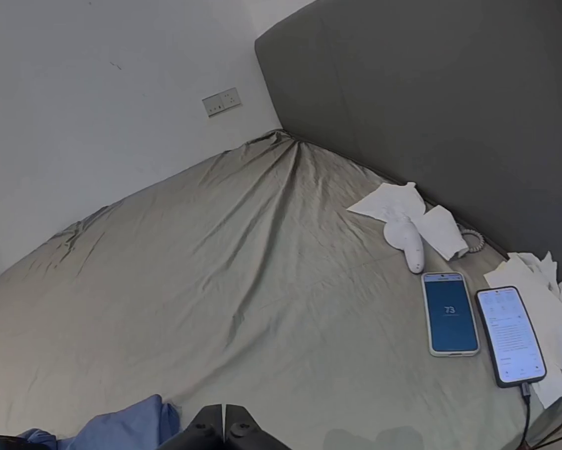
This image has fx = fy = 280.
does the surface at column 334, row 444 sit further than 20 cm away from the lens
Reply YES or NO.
YES
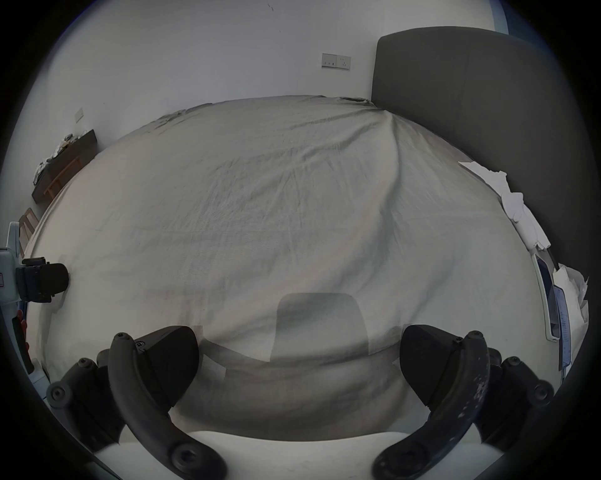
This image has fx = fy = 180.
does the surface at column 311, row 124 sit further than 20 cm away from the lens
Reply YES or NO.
YES
